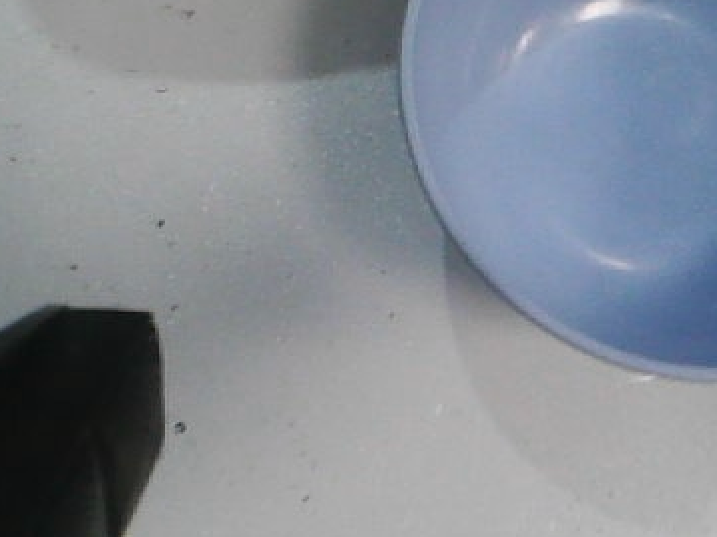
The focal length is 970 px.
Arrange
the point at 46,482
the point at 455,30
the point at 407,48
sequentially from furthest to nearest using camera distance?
the point at 455,30, the point at 407,48, the point at 46,482

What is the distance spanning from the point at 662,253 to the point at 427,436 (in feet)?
0.262

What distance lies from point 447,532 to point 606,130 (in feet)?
0.378

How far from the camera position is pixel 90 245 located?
0.268m

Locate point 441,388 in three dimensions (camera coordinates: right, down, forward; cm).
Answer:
(2.2, 3.1, 26.0)

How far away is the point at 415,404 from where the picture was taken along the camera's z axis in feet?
0.850

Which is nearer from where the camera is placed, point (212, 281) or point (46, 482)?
point (46, 482)

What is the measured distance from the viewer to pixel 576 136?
0.267 metres

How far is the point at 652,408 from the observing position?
25.7cm

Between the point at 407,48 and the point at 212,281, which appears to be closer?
the point at 407,48

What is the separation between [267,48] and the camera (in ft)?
0.900

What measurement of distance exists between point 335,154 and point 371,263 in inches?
1.26

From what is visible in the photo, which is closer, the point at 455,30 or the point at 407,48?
the point at 407,48

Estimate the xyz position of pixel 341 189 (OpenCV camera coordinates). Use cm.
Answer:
(-0.5, -2.1, 26.8)

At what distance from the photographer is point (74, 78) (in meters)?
0.275

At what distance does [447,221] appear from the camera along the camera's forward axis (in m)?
0.207

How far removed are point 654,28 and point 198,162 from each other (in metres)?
0.133

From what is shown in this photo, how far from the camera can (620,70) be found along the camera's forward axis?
0.877 feet

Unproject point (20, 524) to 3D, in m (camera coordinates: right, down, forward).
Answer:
(-0.025, 0.019, 0.081)

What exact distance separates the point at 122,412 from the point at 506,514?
0.173m

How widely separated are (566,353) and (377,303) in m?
0.052

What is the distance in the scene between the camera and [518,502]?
25.5 cm

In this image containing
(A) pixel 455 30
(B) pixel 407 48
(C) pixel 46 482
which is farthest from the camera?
(A) pixel 455 30
